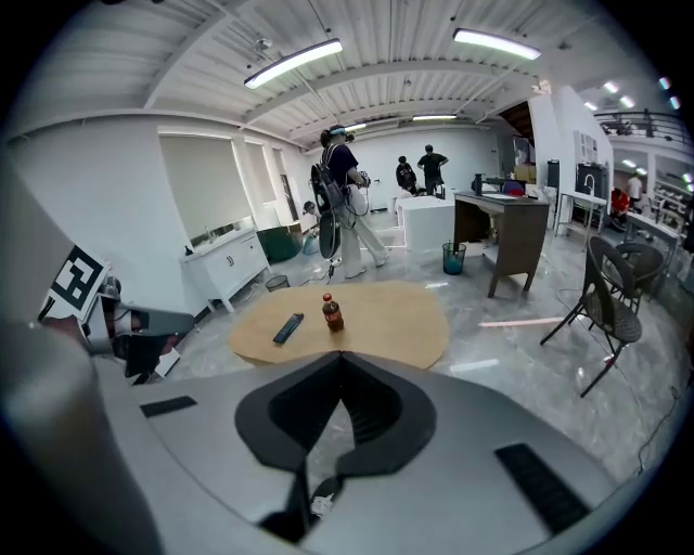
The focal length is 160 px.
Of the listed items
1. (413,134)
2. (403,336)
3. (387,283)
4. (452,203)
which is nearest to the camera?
(403,336)

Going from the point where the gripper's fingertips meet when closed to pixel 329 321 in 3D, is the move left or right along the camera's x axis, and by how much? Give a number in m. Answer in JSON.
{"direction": "left", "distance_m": 0.051}

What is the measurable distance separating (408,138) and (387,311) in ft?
18.570

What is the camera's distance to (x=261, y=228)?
317.1 cm

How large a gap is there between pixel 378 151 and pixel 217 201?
4636mm

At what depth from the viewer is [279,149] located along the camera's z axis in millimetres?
3691

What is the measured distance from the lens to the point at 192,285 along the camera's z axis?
1.621m

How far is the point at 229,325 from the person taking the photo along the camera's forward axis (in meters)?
1.507

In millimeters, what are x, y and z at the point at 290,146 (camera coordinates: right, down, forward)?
(-1677, -3851, 4110)

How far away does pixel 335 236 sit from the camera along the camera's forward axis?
4.701 feet

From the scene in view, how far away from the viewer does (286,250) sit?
2871 mm

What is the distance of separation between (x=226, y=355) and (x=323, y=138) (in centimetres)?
216.6

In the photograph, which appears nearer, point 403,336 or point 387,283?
point 403,336

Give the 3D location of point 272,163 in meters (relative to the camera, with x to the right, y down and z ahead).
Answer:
(-1.802, -2.746, 3.426)

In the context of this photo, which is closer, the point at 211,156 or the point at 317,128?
the point at 211,156

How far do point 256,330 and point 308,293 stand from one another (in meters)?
0.332

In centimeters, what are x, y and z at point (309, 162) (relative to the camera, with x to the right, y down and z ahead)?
(-125.0, -390.4, 502.2)

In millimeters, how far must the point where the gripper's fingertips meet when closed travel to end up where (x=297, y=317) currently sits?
646

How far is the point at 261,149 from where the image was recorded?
3.137 m

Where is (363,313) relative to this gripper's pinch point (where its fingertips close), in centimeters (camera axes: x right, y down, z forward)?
(8.4, 11.5, 56.2)

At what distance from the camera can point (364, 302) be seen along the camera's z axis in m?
0.726

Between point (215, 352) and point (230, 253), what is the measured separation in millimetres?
1164

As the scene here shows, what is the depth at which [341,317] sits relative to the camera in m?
0.584

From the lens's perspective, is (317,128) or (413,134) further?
(413,134)

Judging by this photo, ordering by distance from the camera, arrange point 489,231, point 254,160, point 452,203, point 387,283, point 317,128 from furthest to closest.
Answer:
point 317,128, point 254,160, point 452,203, point 489,231, point 387,283

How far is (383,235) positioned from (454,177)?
12.123 feet

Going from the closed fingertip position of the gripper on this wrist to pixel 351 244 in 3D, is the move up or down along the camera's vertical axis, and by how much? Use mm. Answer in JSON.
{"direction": "up", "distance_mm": 362}
